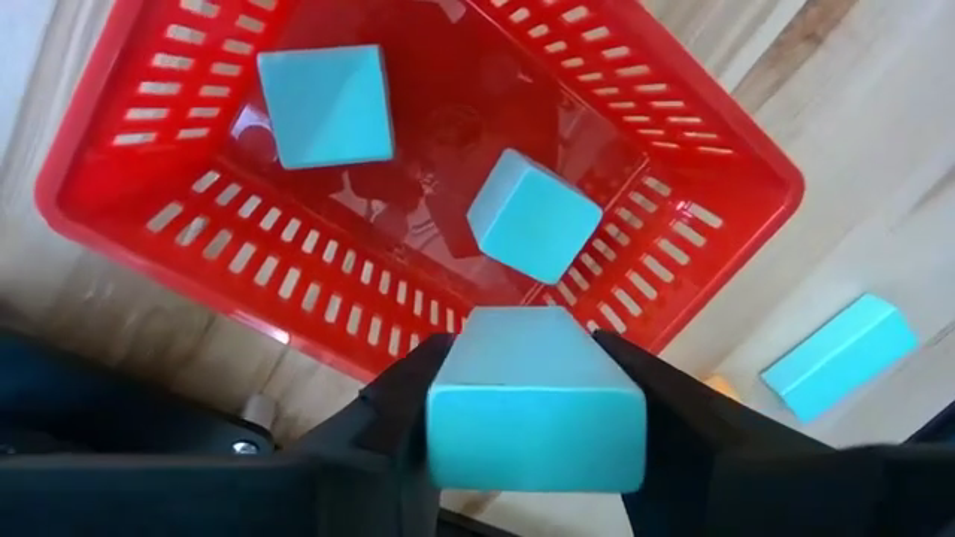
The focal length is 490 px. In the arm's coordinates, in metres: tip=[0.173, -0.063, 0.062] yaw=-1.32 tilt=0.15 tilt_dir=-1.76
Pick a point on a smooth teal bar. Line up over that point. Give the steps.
Smooth teal bar: at (533, 402)
Going straight down, the gripper lands at: (480, 241)
Error right in the image ≈ -0.008 m, after correcting for the viewing angle (in raw pixels, the point is right of the landing spot)
Error up in the image ≈ 0.020 m, after correcting for the viewing angle (in raw pixels, the point is below the landing spot)
Image right, in the arm's axes = (cos(yaw), sin(yaw)) = (cos(-1.32), sin(-1.32)) = (0.248, -0.969)
Image up, in the arm's axes = (-sin(yaw), cos(yaw)) = (0.969, 0.248)
Move = error right · image right + error up · image up = -0.008 · (0.248, -0.969) + 0.020 · (0.969, 0.248) = (0.017, 0.013) m
New position = tip + move = (0.173, -0.063) + (0.017, 0.013) = (0.190, -0.050) m
Length of the move = √(0.017² + 0.013²) = 0.021 m
Lined up already (within 0.02 m)? 0.021 ≥ 0.02, so no
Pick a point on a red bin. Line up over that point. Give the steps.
Red bin: at (142, 111)
Going straight down, the gripper lands at: (480, 241)
Error right in the image ≈ -0.084 m
Error up in the image ≈ 0.052 m
Image right, in the arm's axes = (cos(yaw), sin(yaw)) = (cos(-1.32), sin(-1.32)) = (0.248, -0.969)
Image up, in the arm's axes = (-sin(yaw), cos(yaw)) = (0.969, 0.248)
Move = error right · image right + error up · image up = -0.084 · (0.248, -0.969) + 0.052 · (0.969, 0.248) = (0.030, 0.094) m
New position = tip + move = (0.173, -0.063) + (0.030, 0.094) = (0.203, 0.031) m
Length of the move = √(0.030² + 0.094²) = 0.099 m
Lined up already (within 0.02 m)? 0.099 ≥ 0.02, so no
